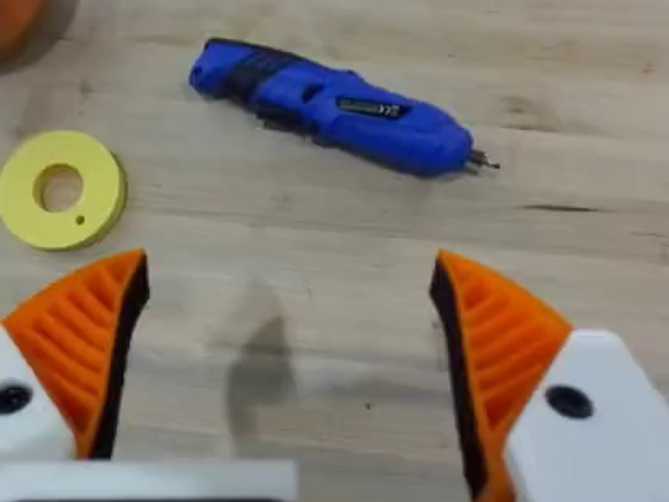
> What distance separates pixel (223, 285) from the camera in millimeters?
418 mm
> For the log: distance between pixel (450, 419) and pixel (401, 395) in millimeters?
35 mm
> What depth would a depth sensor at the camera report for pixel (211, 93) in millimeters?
435 mm
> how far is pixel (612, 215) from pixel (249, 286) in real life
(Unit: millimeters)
265 mm
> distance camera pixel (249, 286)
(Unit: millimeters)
419 mm
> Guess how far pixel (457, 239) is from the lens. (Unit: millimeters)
436 mm
